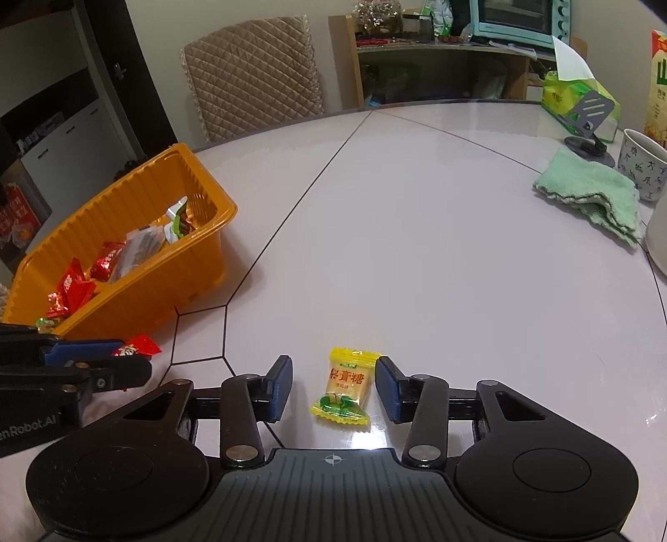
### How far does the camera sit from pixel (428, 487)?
4.7 centimetres, roughly.

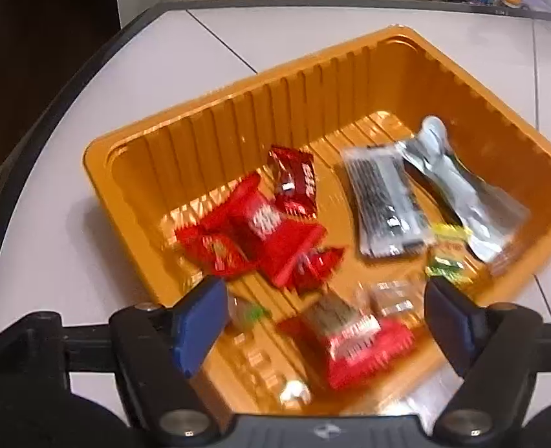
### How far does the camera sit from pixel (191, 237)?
29.6 centimetres, roughly.

